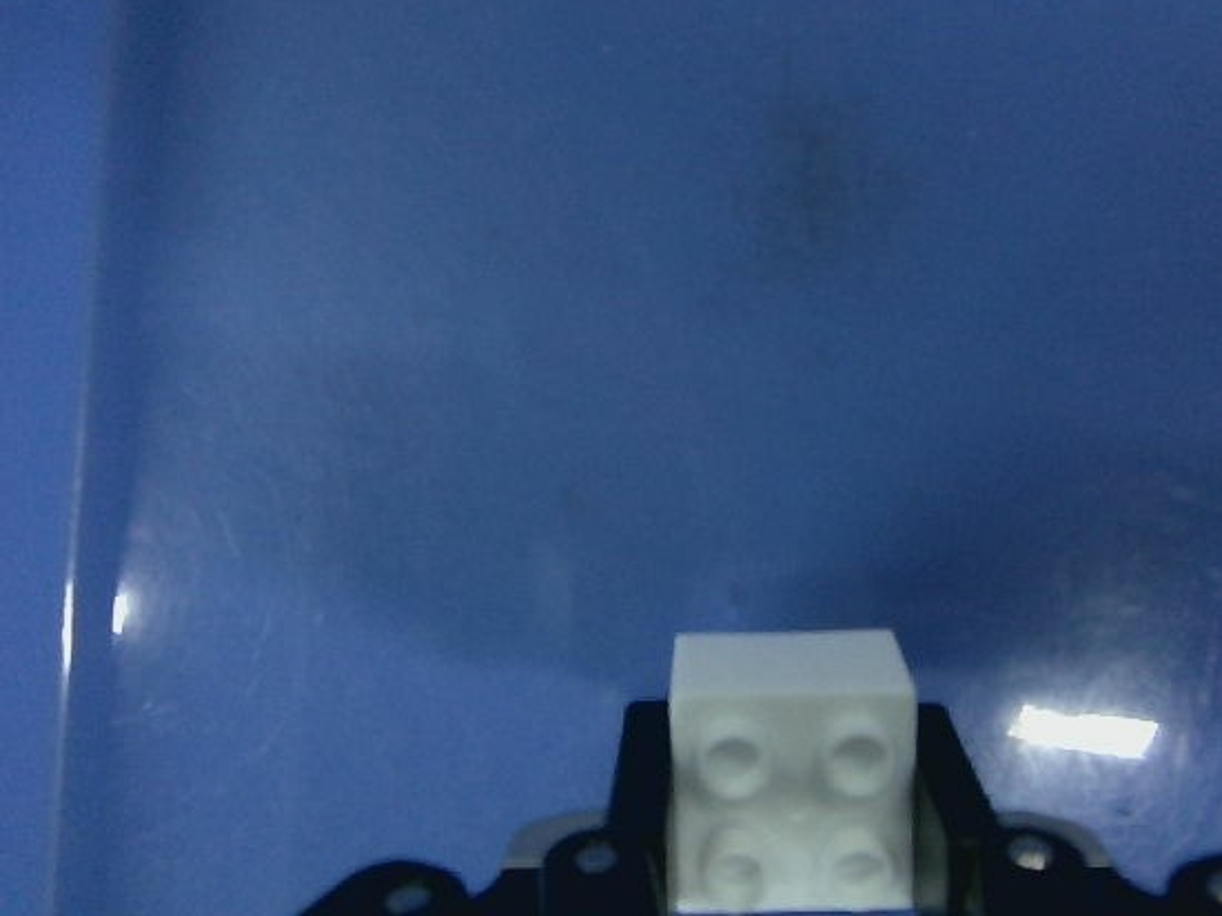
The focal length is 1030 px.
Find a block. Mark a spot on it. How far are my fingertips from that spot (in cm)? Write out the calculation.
Where the fingertips would meet: at (795, 755), depth ≈ 16.0 cm
Block: at (790, 721), depth ≈ 13.6 cm
Ahead = object depth − fingertip depth = 13.6 − 16.0 = -2.4 cm
Right of the fingertips ≈ -0.2 cm
Down from the fingertips ≈ -1.3 cm
Distance = √(ahead² + right² + down²) = √((-2.4)² + (-0.2)² + (-1.3)²) = 2.7 cm
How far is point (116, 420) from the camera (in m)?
0.157
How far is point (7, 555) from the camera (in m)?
0.154
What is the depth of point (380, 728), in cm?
16.1
